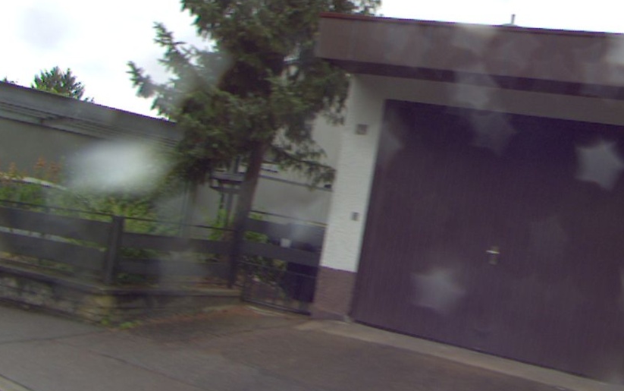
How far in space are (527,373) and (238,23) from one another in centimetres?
478

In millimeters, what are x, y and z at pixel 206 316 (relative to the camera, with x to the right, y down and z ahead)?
(-1048, 1211, 8052)

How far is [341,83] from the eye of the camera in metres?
9.59

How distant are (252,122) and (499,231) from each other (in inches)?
115

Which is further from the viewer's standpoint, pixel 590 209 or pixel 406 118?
pixel 406 118

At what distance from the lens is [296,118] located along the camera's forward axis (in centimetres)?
805

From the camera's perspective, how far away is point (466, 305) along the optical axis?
23.5ft

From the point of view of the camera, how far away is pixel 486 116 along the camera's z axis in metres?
7.22

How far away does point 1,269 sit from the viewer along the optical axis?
8.39m

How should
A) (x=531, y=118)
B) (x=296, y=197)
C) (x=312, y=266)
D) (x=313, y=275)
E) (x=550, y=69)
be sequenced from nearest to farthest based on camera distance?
(x=550, y=69)
(x=531, y=118)
(x=312, y=266)
(x=313, y=275)
(x=296, y=197)

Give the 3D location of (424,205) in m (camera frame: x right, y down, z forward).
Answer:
(1.14, 0.09, 7.55)

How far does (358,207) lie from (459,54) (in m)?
1.99

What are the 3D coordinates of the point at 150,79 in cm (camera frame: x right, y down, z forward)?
(-168, -120, 878)

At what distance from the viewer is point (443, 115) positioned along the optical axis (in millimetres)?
7530

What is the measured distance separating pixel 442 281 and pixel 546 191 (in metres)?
1.36

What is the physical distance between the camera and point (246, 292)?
8947 mm

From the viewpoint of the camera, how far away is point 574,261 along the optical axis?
6.62 m

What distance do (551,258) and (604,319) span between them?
29.5 inches

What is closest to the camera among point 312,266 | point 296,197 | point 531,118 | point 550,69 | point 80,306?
point 550,69

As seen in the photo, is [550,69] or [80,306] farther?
[80,306]

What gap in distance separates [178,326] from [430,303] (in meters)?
2.41

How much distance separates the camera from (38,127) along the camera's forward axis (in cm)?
1440
